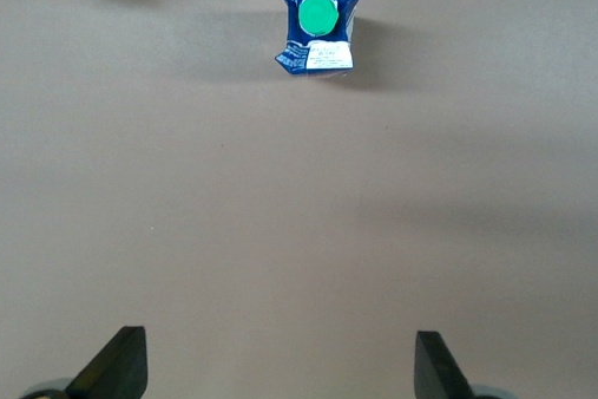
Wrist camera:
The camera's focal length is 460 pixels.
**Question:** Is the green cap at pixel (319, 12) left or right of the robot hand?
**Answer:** Right

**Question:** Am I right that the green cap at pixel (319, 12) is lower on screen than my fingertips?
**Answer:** No

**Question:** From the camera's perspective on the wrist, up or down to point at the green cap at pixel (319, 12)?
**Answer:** Up

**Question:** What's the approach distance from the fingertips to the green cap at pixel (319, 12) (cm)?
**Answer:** Around 22.2 cm

